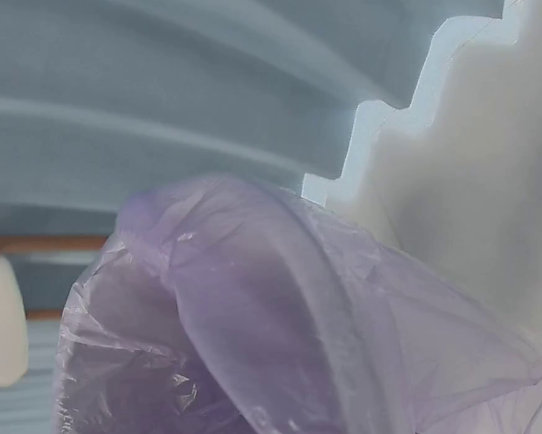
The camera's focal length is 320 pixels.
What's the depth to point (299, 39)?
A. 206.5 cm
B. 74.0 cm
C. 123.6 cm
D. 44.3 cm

D. 44.3 cm

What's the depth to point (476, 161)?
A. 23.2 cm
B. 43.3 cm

B. 43.3 cm

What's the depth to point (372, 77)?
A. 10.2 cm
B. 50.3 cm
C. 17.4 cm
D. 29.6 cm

B. 50.3 cm

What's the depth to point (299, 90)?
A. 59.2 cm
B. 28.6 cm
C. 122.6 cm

A. 59.2 cm

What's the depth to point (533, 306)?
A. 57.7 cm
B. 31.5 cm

B. 31.5 cm

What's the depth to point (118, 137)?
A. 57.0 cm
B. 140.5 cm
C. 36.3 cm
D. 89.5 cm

A. 57.0 cm

